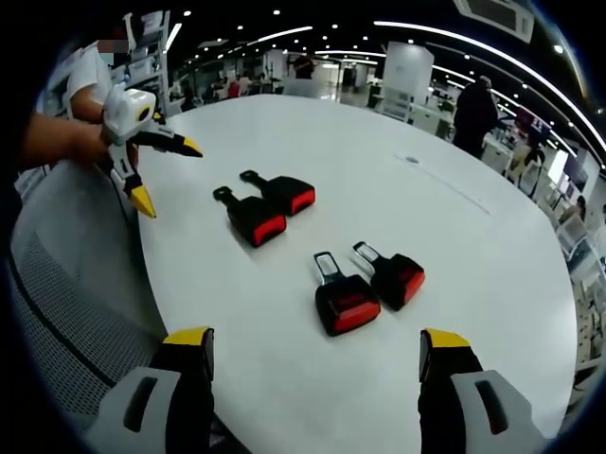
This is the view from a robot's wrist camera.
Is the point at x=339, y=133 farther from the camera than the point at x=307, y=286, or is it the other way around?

the point at x=339, y=133

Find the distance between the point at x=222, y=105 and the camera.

107.5 centimeters

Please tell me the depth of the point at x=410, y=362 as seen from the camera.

14.6 centimeters

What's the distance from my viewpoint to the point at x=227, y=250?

23.4 centimeters

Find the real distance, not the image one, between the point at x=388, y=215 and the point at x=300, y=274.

17.3 centimeters

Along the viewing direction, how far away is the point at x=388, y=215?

29.7 centimeters

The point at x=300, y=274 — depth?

21.6 centimeters

